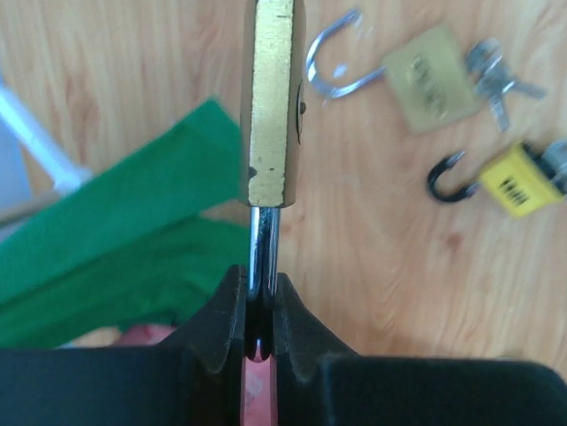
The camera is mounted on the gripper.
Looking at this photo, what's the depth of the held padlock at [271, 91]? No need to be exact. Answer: Approx. 90 millimetres.
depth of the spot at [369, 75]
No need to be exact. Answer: Approx. 338 millimetres.
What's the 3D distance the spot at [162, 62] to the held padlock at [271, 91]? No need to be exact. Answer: Approx. 379 millimetres.
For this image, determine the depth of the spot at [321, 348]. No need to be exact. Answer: Approx. 76 millimetres.
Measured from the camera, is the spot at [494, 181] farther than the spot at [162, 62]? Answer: No.
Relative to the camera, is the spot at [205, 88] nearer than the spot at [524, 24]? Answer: No.
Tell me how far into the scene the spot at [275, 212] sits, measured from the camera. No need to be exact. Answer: Approx. 100 millimetres.
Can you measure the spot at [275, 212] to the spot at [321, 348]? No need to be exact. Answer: Approx. 35 millimetres.
